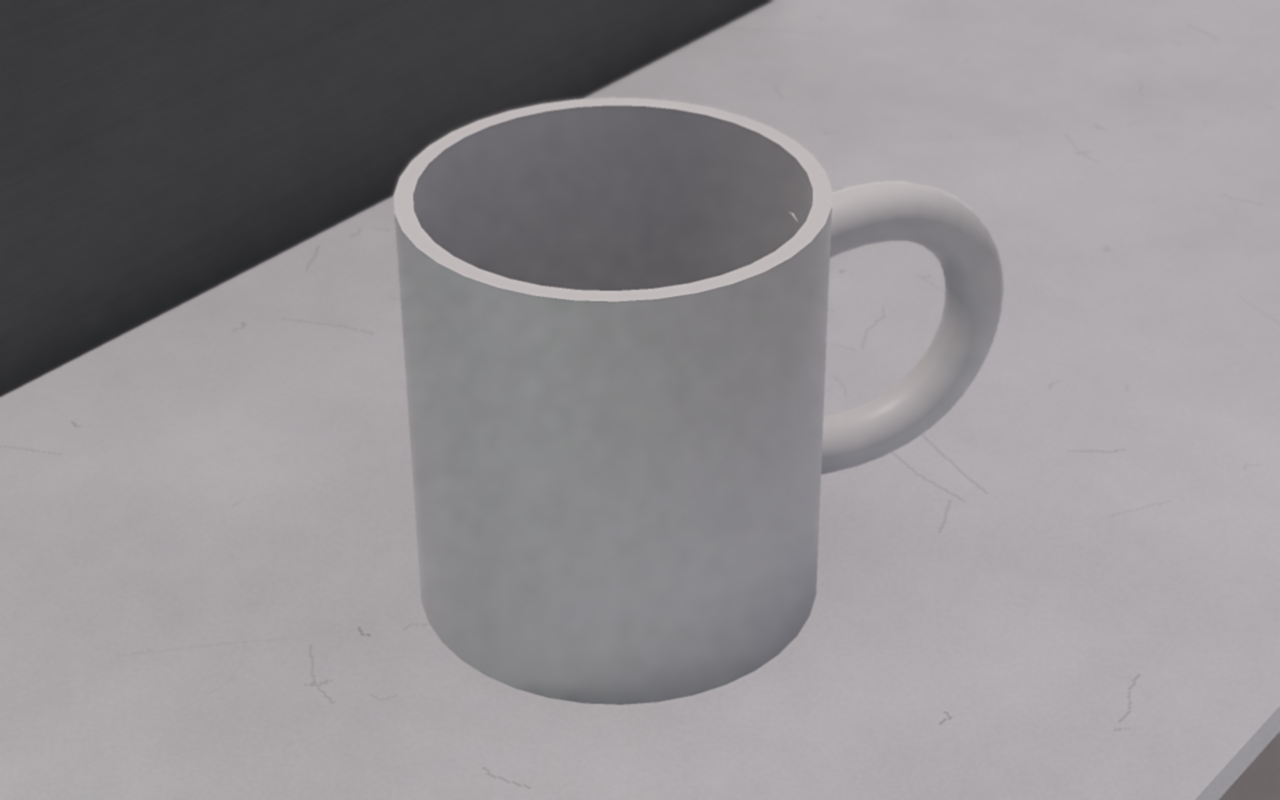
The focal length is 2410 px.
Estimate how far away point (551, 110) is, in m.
0.403
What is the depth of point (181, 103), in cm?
48.0
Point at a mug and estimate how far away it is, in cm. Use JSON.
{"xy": [645, 411], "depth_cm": 36.0}
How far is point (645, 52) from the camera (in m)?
0.595
